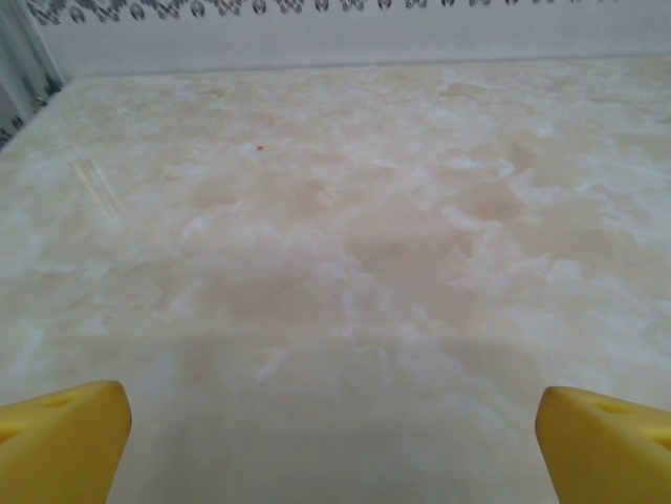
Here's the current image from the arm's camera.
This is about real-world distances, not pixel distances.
Distance (the point at (522, 233), the point at (432, 25)) = 27.4 centimetres
viewer distance to the point at (522, 233) = 22.9 centimetres
estimated depth of the point at (307, 391) = 17.3 centimetres
the point at (37, 176) z distance from camera = 29.1 centimetres
the point at (521, 317) depth from viewpoint = 19.2 centimetres
viewer distance to the point at (432, 25) = 40.1 centimetres
Euclidean distance the point at (37, 176) to the point at (307, 391) = 25.7 centimetres
